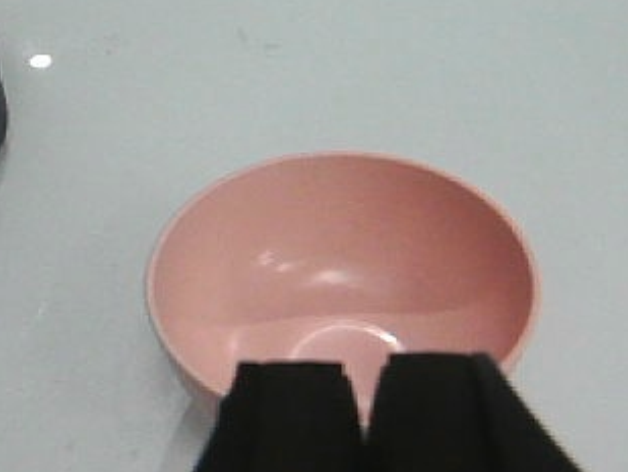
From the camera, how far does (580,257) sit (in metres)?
0.436

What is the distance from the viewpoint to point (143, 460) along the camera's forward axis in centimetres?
35.8

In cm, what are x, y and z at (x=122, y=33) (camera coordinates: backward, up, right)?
(-57.8, 11.7, -11.1)

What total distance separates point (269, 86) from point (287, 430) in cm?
45.2

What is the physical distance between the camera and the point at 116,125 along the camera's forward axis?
507mm

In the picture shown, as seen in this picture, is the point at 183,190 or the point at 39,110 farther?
the point at 39,110

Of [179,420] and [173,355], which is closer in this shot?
[173,355]

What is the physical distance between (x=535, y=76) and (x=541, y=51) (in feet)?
0.094

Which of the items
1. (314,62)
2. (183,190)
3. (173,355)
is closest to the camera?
(173,355)

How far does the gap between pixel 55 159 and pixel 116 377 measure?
0.142m

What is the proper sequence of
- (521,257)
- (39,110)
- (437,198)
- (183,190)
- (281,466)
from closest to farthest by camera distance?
(281,466) → (521,257) → (437,198) → (183,190) → (39,110)

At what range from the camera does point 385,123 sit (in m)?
0.512

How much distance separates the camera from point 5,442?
365mm

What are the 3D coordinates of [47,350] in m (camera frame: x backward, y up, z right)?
(-0.396, -0.044, -0.103)

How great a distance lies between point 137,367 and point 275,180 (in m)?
0.089

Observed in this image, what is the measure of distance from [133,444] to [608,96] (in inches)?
12.50

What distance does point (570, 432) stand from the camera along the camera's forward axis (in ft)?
1.204

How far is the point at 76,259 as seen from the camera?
0.435 metres

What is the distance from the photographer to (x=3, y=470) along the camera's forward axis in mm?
355

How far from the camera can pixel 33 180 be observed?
18.66 inches

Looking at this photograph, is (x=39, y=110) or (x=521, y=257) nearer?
(x=521, y=257)

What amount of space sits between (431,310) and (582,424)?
6.9cm

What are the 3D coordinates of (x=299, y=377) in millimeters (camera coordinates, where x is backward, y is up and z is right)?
(-107, -15, -1)
